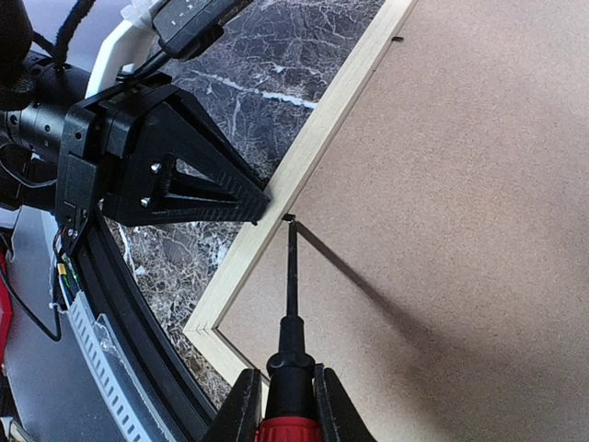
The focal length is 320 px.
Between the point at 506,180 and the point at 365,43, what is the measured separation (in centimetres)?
11.8

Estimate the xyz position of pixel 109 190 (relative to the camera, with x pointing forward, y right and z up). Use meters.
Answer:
(0.139, -0.087, 0.015)

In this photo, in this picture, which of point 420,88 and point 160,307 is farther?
point 160,307

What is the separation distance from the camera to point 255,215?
0.173 metres

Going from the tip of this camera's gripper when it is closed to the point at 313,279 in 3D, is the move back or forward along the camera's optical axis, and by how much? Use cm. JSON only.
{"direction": "forward", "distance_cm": 6.9}

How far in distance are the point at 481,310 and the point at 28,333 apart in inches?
22.70

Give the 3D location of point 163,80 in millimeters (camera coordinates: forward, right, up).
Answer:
(176, -78, 89)

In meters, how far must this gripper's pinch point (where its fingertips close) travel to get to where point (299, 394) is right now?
0.021

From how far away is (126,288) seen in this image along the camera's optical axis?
0.260 metres

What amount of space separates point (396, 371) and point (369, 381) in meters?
0.015

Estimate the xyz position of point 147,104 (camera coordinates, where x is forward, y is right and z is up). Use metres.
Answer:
(0.128, -0.063, 0.054)

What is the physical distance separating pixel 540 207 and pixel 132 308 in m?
0.303

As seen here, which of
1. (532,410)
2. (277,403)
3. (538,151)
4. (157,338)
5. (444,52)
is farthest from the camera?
(157,338)

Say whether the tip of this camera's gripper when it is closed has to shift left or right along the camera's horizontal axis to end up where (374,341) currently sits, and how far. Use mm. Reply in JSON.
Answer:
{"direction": "right", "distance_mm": 43}

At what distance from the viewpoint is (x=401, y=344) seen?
139 mm

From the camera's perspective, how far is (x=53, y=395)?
0.301 m

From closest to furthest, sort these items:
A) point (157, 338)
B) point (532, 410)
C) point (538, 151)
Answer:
point (532, 410)
point (538, 151)
point (157, 338)

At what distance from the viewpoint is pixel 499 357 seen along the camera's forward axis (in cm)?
11.5

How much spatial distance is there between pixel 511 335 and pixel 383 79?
154 mm

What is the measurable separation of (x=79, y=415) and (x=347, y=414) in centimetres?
37.3

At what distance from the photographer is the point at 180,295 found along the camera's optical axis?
226 millimetres

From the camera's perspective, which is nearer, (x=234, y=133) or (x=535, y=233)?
(x=535, y=233)

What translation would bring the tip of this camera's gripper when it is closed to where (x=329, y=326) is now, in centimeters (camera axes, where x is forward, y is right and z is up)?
(6.1, 2.2, -0.2)

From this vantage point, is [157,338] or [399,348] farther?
[157,338]

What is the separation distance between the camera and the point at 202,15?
0.359 feet

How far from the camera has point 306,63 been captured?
0.717 ft

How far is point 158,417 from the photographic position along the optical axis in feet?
0.694
